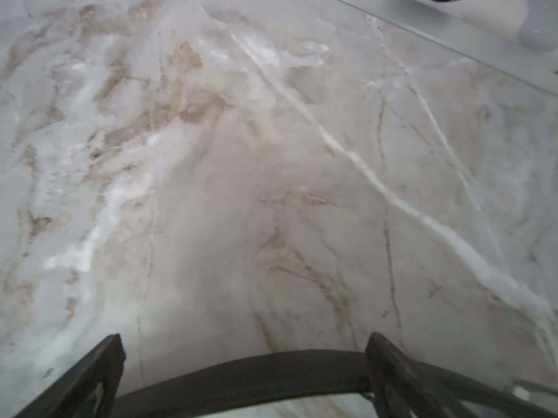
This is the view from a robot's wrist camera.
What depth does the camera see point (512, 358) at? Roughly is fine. 14 centimeters
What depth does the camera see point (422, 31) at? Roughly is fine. 17 centimeters
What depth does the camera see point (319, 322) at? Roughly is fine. 13 centimeters
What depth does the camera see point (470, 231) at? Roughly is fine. 15 centimeters
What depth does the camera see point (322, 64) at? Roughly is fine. 15 centimeters
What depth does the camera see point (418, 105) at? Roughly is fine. 15 centimeters
